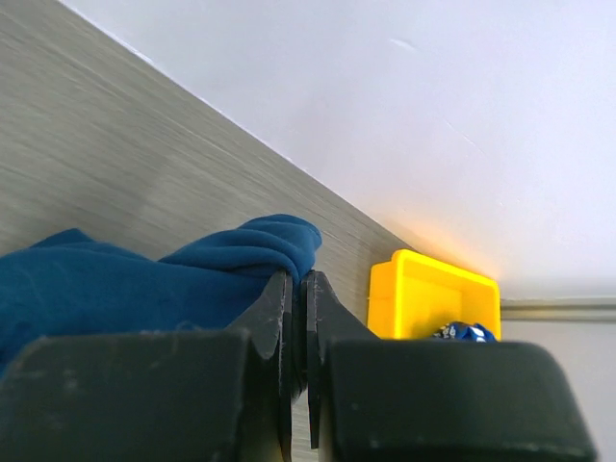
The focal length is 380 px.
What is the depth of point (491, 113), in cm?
31.9
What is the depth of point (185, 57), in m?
0.358
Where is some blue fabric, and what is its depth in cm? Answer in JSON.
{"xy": [73, 284], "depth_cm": 22.1}
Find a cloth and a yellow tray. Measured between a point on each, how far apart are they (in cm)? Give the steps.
Cloth: at (456, 331), depth: about 54.3 cm
Yellow tray: at (420, 294), depth: about 57.1 cm
Offset in the image plane: about 6.7 cm
Depth offset = 57.1 - 54.3 = 2.8 cm
Total distance = sqrt(offset in the image plane^2 + depth offset^2) = sqrt(6.7^2 + 2.8^2) = 7.3 cm
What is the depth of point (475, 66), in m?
0.284
